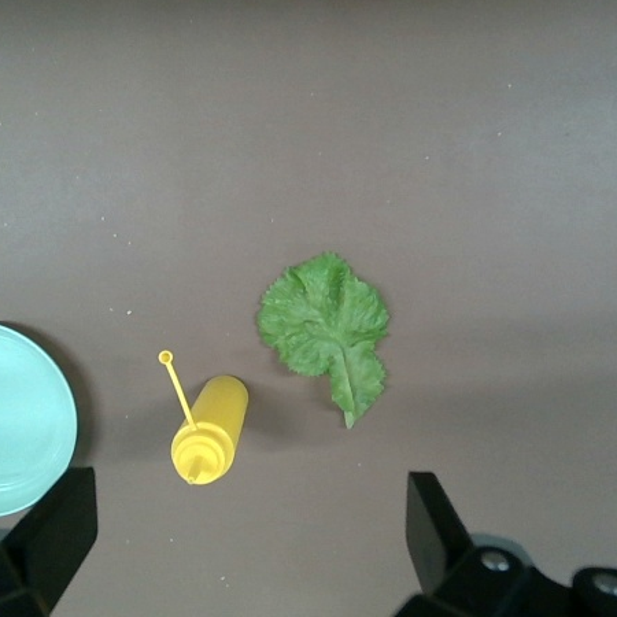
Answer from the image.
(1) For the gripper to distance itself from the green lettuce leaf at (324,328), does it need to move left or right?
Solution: Left
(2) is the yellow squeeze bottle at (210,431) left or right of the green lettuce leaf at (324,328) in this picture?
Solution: Left
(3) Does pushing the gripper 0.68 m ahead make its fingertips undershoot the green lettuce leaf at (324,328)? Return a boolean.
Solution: False
